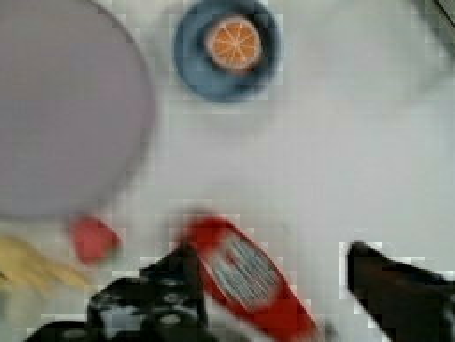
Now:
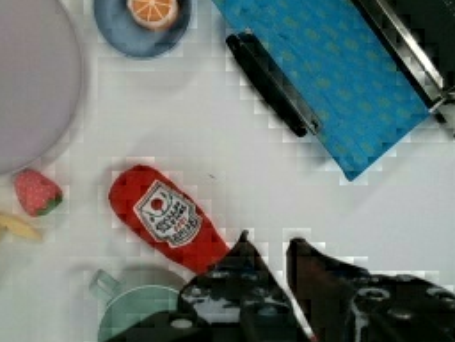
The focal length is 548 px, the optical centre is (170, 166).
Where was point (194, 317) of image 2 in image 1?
on the gripper
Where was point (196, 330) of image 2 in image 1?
on the gripper
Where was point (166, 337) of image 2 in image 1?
on the gripper
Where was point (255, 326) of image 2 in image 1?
on the gripper
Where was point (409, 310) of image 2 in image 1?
on the gripper
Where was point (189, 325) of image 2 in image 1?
on the gripper
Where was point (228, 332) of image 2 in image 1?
on the gripper
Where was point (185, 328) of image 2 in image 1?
on the gripper
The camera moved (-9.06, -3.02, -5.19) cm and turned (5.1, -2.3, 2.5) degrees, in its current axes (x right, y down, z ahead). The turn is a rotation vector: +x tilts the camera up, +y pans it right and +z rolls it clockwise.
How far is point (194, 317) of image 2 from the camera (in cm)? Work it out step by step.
In image 1: it moves with the camera, so can't triangulate
Estimated depth ≈ 11.2 cm
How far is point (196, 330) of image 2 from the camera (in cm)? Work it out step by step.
In image 1: it moves with the camera, so can't triangulate
Estimated depth ≈ 10.6 cm
